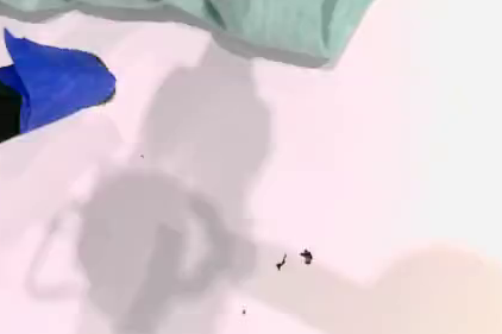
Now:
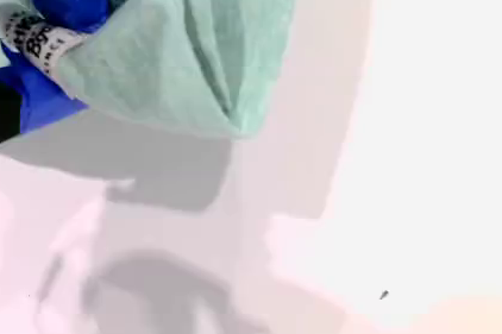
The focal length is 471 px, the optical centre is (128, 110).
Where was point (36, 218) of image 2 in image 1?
[137, 106]
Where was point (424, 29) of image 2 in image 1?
out of view
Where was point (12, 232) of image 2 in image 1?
[104, 119]
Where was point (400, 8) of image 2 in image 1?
out of view
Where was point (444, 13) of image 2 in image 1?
out of view
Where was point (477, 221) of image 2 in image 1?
out of view
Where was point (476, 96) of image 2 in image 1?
out of view
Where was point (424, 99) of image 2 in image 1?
out of view
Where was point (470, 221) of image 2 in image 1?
out of view
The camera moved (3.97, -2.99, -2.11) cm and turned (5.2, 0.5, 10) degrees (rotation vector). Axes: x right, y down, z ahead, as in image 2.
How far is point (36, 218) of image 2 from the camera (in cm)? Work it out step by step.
Match in image 1: (137, 106)
Lens distortion: small
With the camera's turn undone = (137, 106) rotated by (-5.2, -0.5, -10) degrees = (136, 147)
Parallax in x = 136 - 36 = 100 px
Pixels from centre = 136 - 128 = 8 px
Depth = (focal length * move right - pixels from centre * move ahead) / parallax = (471 * 3.97 - 8 * (-2.11)) / 100 = (1869.87 - (-16.88)) / 100 = 1886.75 / 100 = 18.9 cm
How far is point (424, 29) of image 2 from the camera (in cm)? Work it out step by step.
Match in image 1: out of view, so can't triangulate
Depth ≈ 13.2 cm
